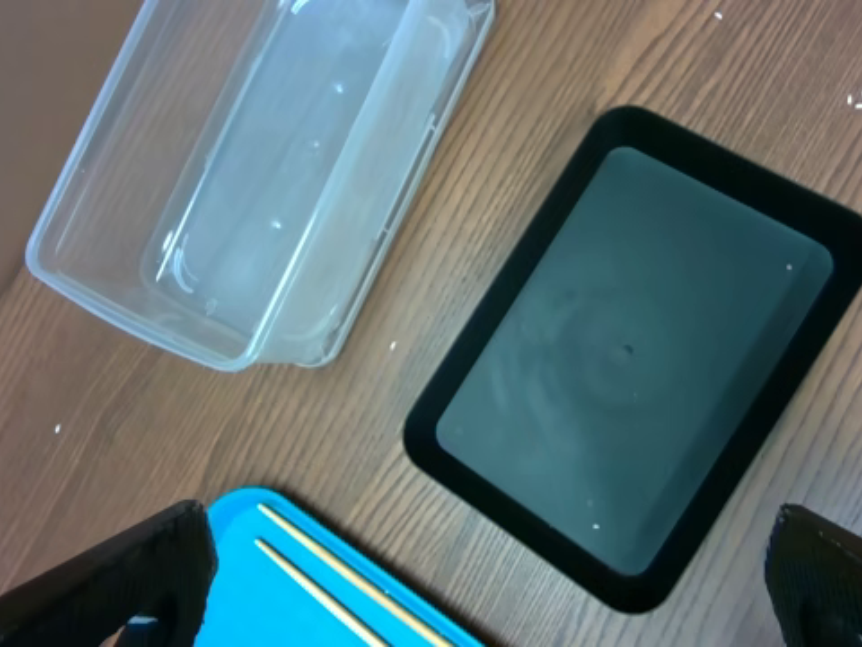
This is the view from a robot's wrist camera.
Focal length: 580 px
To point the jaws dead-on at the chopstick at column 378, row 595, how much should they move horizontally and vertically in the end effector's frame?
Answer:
Left: 8cm, down: 26cm
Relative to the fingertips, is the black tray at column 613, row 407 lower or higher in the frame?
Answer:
Higher
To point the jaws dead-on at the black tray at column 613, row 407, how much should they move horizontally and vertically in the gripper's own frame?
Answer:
Right: 8cm, down: 14cm
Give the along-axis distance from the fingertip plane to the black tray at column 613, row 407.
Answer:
25cm
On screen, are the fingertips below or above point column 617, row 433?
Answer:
Below
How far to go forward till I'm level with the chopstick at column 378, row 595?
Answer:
21cm
